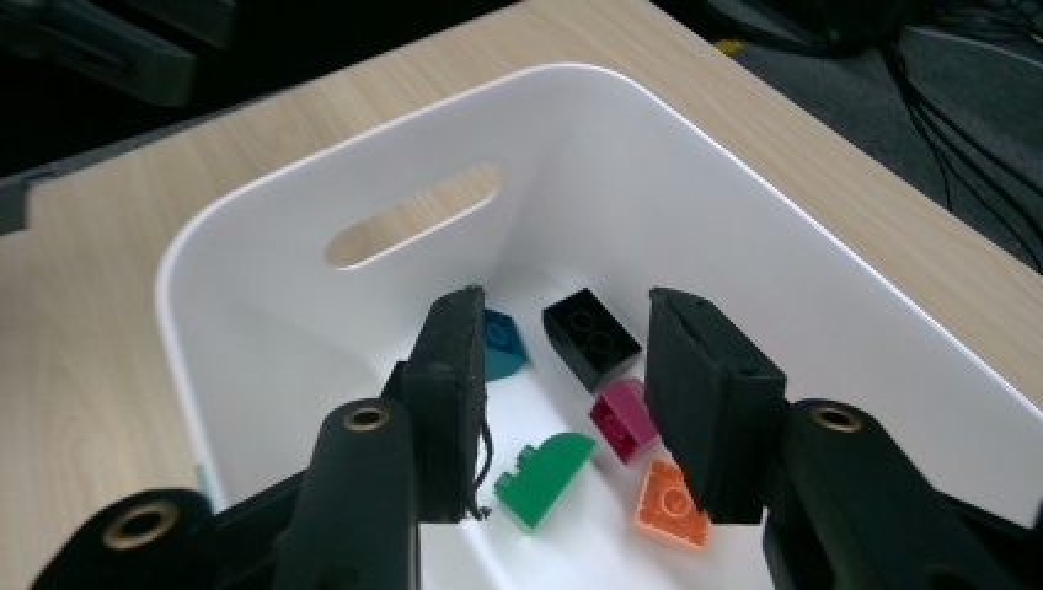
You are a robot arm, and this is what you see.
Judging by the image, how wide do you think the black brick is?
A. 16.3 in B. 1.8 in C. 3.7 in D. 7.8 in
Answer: B
